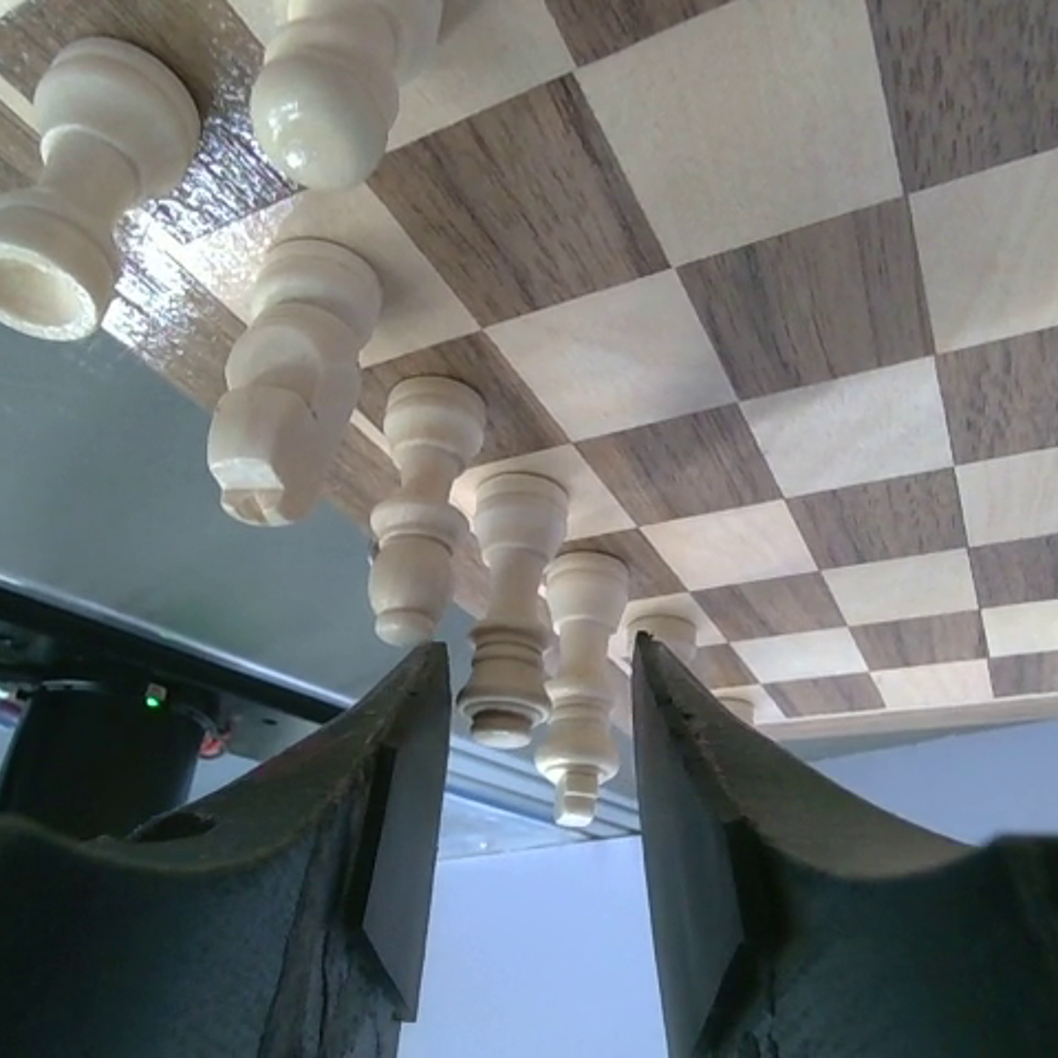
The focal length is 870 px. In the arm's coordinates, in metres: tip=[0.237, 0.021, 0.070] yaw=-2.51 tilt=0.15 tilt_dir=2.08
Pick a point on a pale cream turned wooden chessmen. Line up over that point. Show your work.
Pale cream turned wooden chessmen: at (115, 120)
Spot straight below the gripper: (544, 579)
Gap right in the image ~ -0.045 m
Gap up in the image ~ 0.082 m
Image right, in the arm's axes = (cos(yaw), sin(yaw)) = (cos(-2.51), sin(-2.51)) = (-0.807, -0.590)
Image up, in the arm's axes = (-sin(yaw), cos(yaw)) = (0.590, -0.807)
Move = gap right * image right + gap up * image up = -0.045 * (-0.807, -0.590) + 0.082 * (0.590, -0.807) = (0.085, -0.040) m
Target = tip + move = (0.237, 0.021) + (0.085, -0.040) = (0.322, -0.019) m
Length of the move = sqrt(0.085**2 + (-0.040)**2) = 0.094 m
Already lined up (within 0.02 m)? 0.094 >= 0.02, so no
